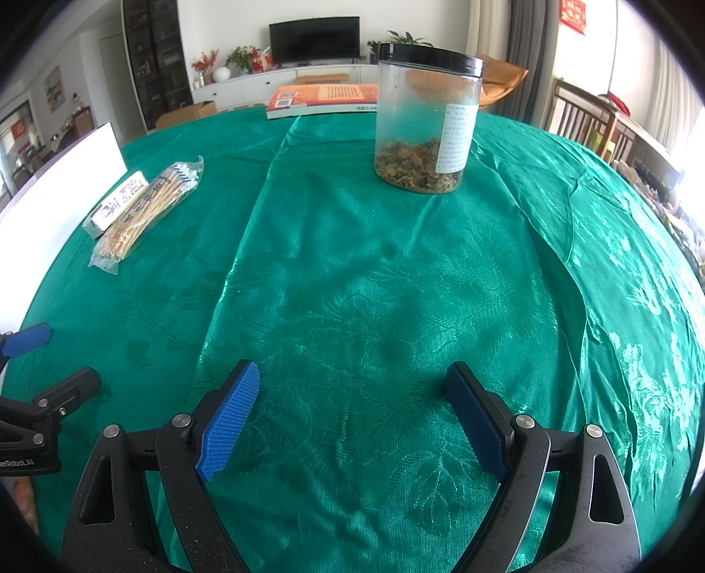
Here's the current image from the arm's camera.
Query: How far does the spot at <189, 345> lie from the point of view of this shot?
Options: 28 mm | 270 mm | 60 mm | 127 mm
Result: 127 mm
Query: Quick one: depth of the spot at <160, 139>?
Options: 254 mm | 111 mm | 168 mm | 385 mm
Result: 385 mm
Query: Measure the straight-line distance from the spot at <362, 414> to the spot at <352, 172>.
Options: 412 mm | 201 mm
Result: 201 mm
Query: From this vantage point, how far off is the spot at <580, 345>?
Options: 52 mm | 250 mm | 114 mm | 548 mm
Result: 114 mm
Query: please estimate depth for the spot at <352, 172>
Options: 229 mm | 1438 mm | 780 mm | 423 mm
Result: 229 mm
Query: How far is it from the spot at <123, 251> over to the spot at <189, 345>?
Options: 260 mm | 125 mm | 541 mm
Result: 125 mm
